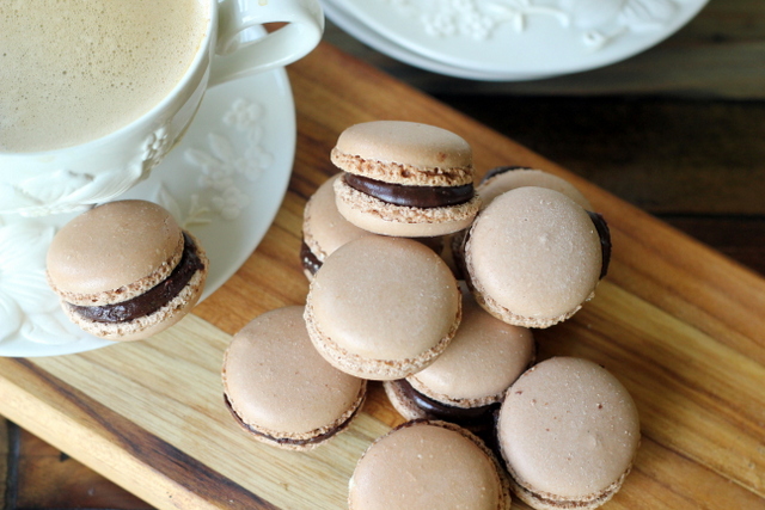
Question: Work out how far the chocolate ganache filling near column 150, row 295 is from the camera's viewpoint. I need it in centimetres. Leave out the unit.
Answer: 30.9

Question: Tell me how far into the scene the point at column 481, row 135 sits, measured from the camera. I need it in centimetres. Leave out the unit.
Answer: 38.4

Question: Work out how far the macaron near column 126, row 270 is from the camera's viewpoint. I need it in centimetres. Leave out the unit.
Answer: 30.2

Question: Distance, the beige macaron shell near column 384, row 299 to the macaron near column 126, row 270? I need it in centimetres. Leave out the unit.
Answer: 7.4

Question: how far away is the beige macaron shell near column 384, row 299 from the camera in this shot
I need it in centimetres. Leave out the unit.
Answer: 30.1

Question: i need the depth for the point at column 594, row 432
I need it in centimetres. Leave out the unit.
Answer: 30.5

